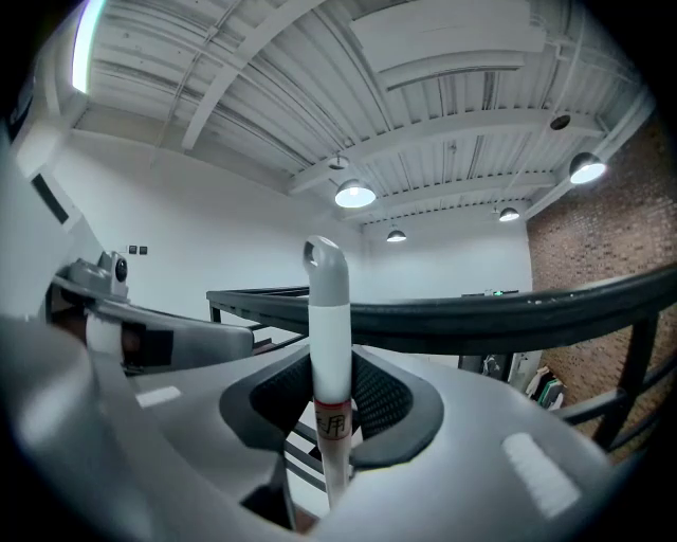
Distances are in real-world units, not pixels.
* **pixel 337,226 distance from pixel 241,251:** 2.69m
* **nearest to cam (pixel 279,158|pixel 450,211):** pixel 279,158
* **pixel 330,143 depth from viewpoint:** 2.06m
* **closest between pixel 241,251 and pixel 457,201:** pixel 241,251
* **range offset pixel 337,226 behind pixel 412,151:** 1.99m
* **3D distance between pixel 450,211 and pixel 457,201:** 0.48m
